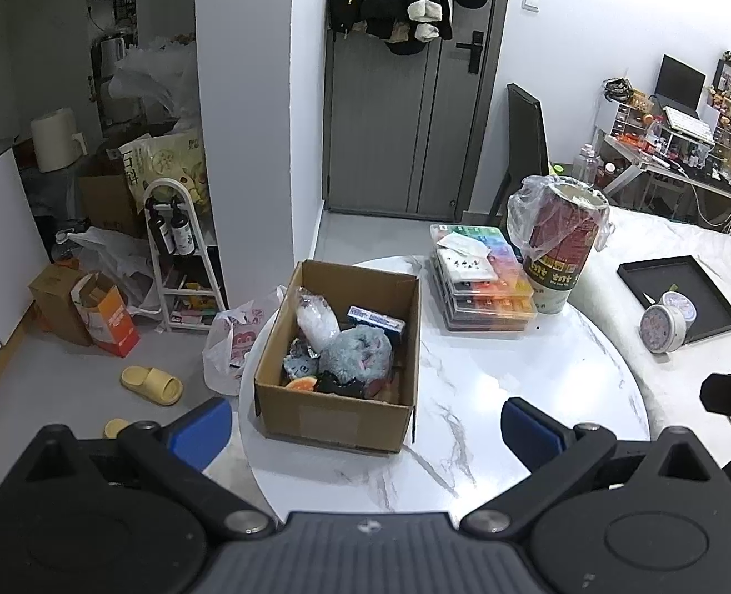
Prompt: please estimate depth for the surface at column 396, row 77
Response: 1.74 m

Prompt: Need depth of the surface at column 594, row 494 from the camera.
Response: 0.06 m

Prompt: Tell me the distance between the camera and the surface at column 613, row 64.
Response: 1.56 m

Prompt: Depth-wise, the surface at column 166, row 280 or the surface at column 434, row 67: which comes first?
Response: The surface at column 166, row 280

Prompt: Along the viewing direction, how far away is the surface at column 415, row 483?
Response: 0.41 m

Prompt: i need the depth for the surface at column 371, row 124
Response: 1.91 m

